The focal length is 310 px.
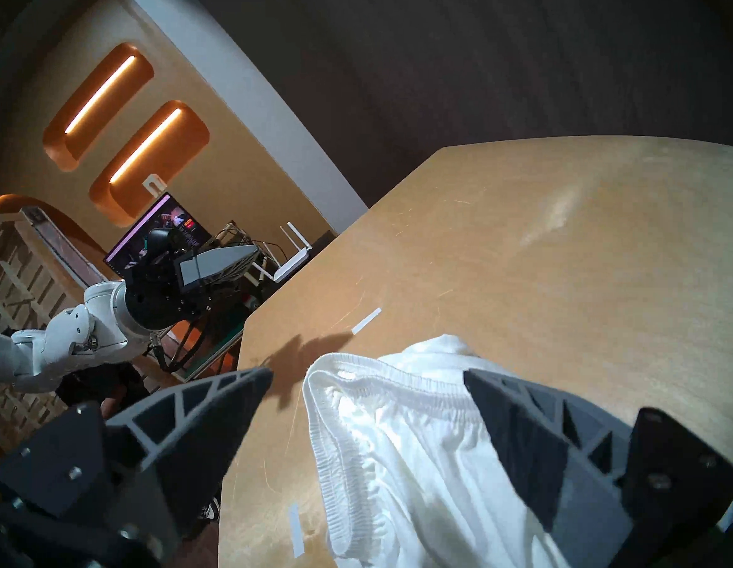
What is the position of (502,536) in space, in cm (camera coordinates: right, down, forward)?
(6.8, 12.6, 13.0)

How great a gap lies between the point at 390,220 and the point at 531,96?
0.858 meters

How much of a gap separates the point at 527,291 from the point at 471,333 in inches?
2.25

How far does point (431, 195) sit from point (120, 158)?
2.194 metres

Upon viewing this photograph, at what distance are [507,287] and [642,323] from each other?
0.362 feet

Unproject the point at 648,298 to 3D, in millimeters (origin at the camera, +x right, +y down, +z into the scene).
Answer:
(182, 10, 169)

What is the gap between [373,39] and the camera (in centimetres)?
146.7

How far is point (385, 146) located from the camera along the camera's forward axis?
7.065 ft

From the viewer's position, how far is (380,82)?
174.6 cm

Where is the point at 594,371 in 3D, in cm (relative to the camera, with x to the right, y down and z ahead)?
(13.7, 5.2, 16.5)

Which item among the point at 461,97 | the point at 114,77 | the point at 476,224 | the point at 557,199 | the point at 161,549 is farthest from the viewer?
the point at 114,77

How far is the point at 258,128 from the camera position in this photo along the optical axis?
1.336 metres

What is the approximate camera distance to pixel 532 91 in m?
0.937

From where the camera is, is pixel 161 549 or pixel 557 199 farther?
pixel 557 199

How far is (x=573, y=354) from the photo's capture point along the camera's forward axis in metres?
0.181

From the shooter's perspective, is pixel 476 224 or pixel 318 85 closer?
pixel 476 224

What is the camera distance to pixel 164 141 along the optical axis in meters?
1.773

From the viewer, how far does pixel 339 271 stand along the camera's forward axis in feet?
1.742

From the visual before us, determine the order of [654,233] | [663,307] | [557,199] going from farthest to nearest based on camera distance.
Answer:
[557,199], [654,233], [663,307]

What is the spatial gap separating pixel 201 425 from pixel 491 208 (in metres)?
0.374

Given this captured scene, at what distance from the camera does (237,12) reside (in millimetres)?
1598

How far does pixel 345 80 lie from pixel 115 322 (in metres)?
2.130

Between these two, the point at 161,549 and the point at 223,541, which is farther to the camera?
the point at 223,541
